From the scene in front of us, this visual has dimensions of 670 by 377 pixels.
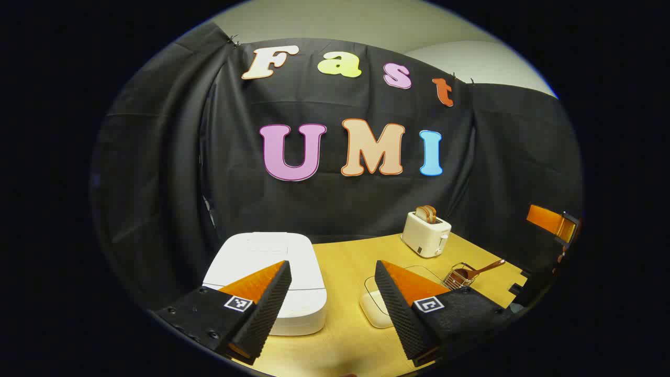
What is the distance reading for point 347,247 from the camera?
0.68 meters

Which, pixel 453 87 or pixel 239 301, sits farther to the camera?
pixel 453 87

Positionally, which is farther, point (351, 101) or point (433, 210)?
point (351, 101)

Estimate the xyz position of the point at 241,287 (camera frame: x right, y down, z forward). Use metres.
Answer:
(-0.062, 0.073, 0.082)

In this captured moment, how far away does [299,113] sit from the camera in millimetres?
651

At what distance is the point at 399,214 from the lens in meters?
0.84

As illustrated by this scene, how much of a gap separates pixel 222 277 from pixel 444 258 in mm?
778

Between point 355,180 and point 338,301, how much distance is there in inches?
22.63

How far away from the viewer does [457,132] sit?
0.69 meters

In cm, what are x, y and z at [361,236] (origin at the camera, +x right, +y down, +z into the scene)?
(14.5, 26.7, 84.4)

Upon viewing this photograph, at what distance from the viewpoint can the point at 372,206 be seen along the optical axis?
0.82 m

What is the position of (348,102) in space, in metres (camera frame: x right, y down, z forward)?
(0.069, -0.468, 0.666)

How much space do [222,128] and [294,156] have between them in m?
0.37

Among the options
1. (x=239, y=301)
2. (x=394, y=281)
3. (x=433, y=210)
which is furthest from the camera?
(x=433, y=210)

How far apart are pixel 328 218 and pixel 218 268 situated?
59.5 centimetres

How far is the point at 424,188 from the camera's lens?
0.81 meters

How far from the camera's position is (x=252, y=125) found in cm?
63.1

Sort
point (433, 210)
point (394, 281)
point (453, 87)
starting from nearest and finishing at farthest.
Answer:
point (394, 281) → point (433, 210) → point (453, 87)

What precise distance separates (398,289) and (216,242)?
0.84 m

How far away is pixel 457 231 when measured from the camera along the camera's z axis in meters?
0.79

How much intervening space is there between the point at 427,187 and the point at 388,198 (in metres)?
0.24

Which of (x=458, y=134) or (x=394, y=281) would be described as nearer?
(x=394, y=281)

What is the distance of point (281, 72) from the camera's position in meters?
0.58
